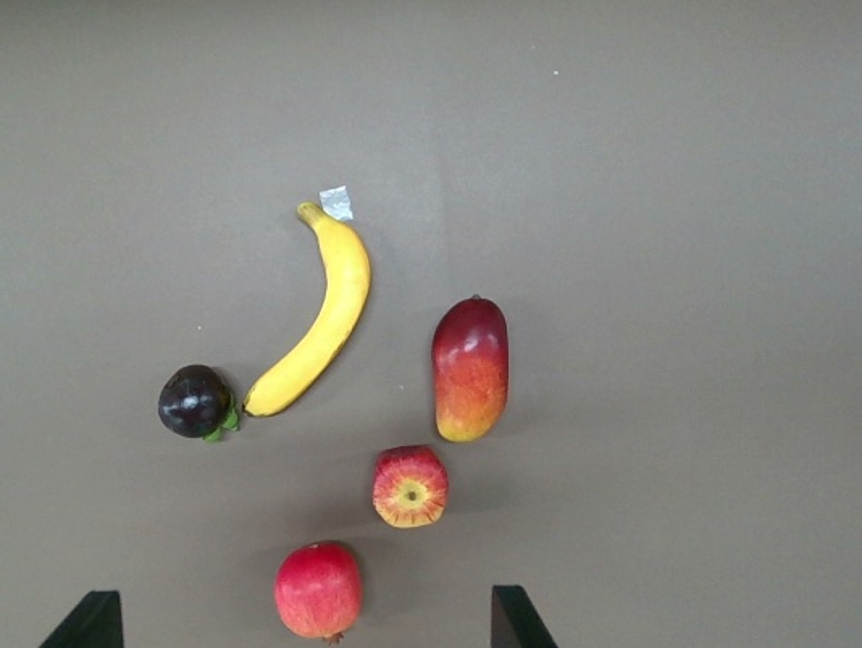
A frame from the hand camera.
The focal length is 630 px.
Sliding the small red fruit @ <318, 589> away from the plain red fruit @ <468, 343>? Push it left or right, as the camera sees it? left
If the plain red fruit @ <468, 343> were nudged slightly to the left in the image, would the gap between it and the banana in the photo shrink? yes
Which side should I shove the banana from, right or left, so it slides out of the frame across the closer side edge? right
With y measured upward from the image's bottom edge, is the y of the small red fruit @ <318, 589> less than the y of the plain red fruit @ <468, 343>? yes
